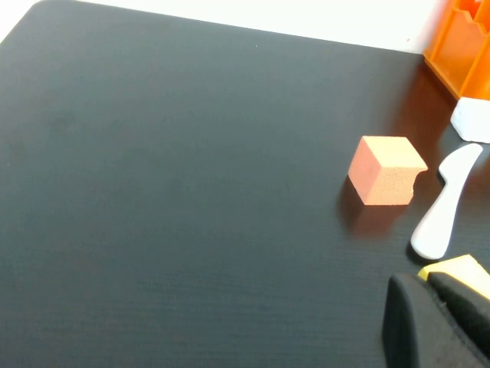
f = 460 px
open gripper how much for the orange cube at <387, 164>? 0.053 m.
Where along the depth axis is the orange cube at <387, 164>, counting from the camera? 0.325 m.
